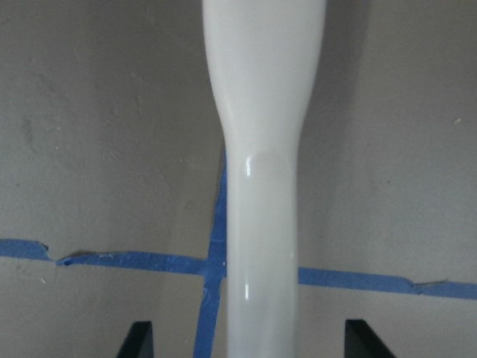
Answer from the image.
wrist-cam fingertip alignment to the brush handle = right: 0.001m / up: 0.109m
